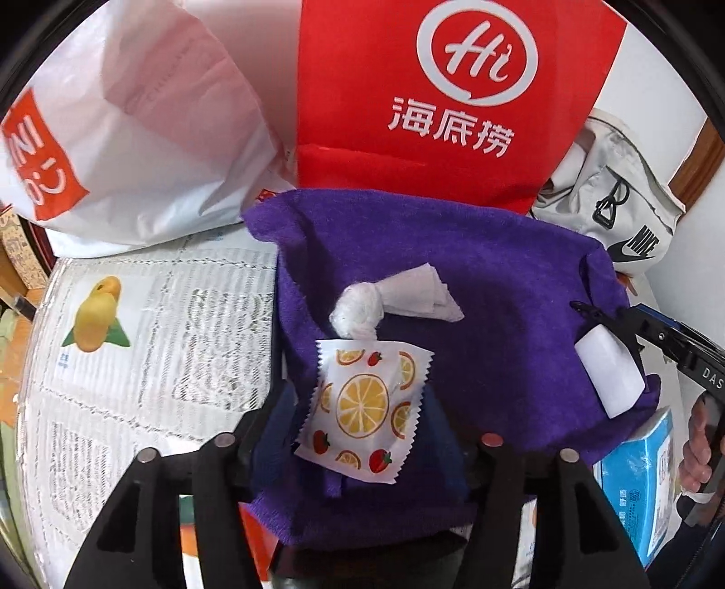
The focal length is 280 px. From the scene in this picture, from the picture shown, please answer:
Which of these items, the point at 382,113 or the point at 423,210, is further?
the point at 423,210

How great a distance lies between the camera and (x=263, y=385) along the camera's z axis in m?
0.149

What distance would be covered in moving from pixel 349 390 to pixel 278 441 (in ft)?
0.130

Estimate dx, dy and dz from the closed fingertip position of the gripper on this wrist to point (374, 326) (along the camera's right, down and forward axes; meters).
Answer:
(0.010, -0.028, 0.027)

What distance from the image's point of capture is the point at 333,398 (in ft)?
0.391

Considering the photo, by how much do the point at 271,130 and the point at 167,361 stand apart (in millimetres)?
184

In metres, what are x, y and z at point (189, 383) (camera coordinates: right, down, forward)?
(-0.101, 0.041, 0.142)

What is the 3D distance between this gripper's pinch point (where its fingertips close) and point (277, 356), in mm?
41

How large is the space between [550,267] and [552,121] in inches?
5.71

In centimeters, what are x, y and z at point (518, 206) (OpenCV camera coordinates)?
(15.4, -10.4, 22.2)

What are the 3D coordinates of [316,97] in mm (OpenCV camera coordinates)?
(-28, -147, 145)

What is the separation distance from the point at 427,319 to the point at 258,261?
12.4 cm

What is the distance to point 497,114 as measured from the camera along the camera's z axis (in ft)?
0.468

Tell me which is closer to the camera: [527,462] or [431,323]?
[527,462]

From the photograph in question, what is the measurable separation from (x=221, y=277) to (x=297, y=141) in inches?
4.60

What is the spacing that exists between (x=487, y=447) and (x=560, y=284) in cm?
23.4

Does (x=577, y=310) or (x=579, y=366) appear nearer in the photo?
(x=579, y=366)

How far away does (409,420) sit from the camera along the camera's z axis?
0.372ft

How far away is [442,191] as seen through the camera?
0.211 meters

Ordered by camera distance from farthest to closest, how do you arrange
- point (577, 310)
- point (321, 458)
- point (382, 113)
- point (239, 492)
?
point (577, 310)
point (382, 113)
point (321, 458)
point (239, 492)

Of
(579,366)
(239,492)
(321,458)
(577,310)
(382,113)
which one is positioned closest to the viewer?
(239,492)

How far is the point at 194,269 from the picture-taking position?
0.576 ft

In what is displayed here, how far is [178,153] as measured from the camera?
113 mm

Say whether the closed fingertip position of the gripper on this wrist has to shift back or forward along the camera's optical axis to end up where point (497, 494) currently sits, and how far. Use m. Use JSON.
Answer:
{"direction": "back", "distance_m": 0.078}

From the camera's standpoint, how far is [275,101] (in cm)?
15.9

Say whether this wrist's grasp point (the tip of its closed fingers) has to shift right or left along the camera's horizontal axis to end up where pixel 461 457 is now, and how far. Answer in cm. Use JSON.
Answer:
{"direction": "right", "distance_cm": 3.1}

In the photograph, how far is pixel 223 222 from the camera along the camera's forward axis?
0.594 feet
